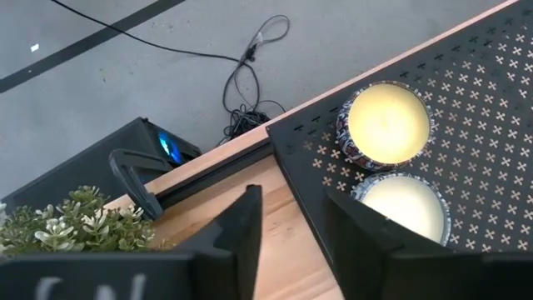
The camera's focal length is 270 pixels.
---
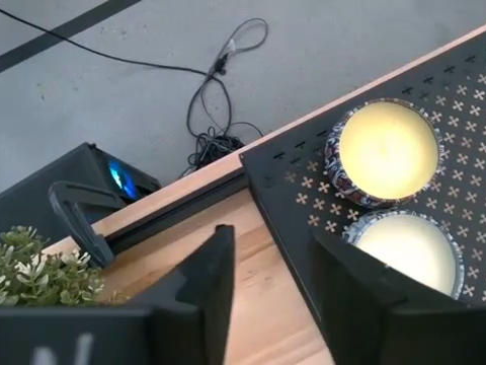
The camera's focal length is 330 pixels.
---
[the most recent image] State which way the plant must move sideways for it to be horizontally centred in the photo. right
